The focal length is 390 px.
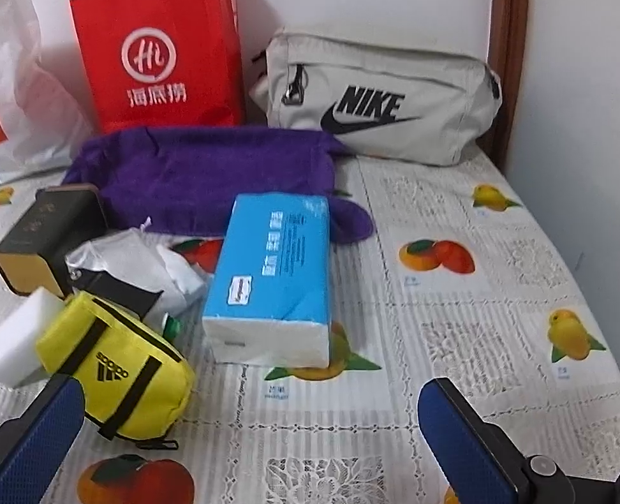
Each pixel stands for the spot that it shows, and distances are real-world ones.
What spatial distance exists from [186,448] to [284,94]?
1.578 feet

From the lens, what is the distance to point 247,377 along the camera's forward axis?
0.282 meters

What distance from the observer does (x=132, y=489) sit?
20.5cm

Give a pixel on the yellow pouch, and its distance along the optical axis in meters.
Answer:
[117, 365], 0.237 meters

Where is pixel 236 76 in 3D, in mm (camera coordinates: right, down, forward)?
(-108, -280, 573)

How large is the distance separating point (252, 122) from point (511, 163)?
0.511m

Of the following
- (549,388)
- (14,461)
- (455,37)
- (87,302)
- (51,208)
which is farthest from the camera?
(455,37)

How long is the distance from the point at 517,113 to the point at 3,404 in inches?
34.51

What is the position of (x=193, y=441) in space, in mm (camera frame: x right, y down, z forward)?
(-77, 131, 238)

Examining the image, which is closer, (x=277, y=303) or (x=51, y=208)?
(x=277, y=303)

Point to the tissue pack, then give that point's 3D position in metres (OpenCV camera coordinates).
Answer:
(273,279), at (-0.026, 0.020, 0.281)

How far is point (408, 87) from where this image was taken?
508 millimetres

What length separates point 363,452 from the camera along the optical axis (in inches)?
9.42

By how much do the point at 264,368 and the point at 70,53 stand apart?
2.155ft

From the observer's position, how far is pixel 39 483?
2.52 inches

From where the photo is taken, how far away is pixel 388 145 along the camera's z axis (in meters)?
0.542

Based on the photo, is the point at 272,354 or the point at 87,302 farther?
the point at 272,354

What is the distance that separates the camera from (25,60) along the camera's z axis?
40.9cm

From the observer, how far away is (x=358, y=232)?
1.350ft
